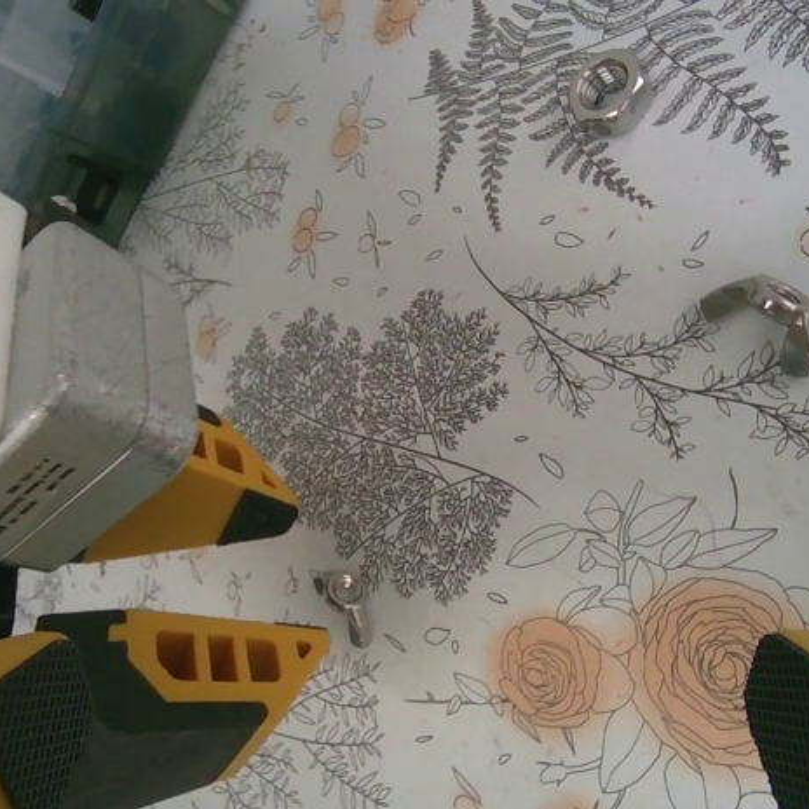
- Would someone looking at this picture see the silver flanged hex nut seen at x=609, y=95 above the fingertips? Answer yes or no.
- Yes
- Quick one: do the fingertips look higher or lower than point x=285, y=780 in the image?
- Higher
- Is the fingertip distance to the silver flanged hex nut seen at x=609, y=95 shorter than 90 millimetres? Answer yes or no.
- No
